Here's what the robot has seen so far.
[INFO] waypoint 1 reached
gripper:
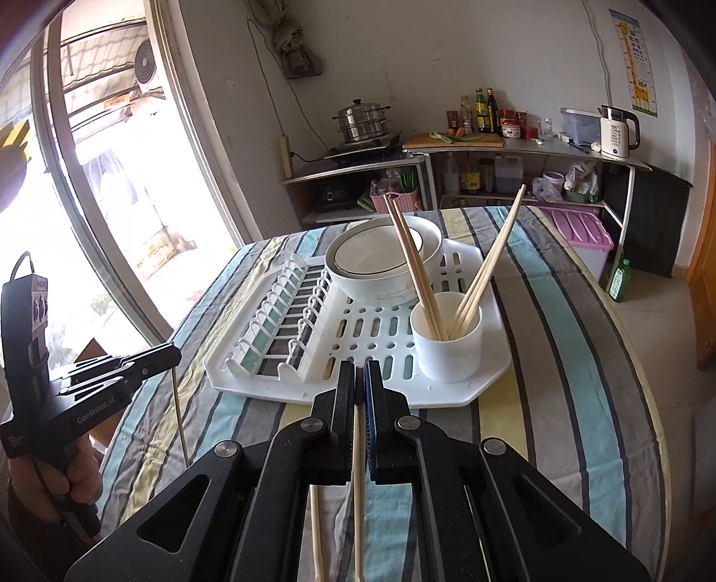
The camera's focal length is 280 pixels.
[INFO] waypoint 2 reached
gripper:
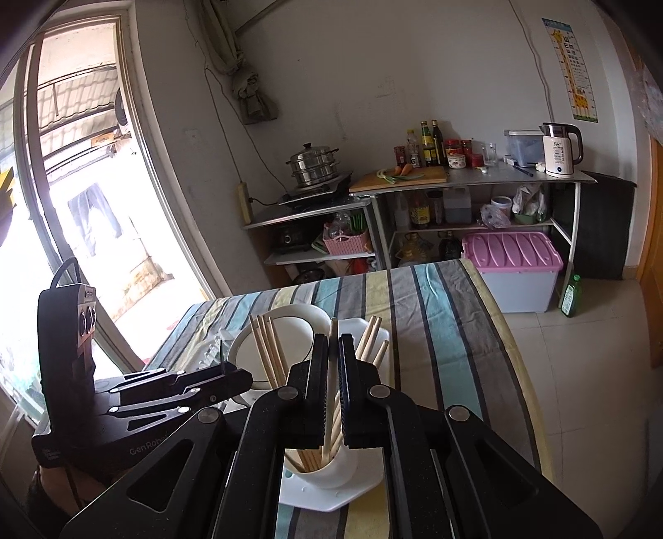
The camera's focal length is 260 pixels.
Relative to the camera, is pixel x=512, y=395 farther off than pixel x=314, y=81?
no
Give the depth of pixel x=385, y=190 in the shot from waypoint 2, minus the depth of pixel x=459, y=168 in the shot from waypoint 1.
-25.0 centimeters
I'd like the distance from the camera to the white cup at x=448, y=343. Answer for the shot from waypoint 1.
21.4 centimeters
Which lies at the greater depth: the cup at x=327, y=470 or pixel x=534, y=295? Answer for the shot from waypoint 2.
pixel x=534, y=295
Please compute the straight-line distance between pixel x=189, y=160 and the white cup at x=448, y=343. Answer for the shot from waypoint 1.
135.7 centimeters
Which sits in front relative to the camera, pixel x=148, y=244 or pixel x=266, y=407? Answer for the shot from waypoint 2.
pixel x=266, y=407
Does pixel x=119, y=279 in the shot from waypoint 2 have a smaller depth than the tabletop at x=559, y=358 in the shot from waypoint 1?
no
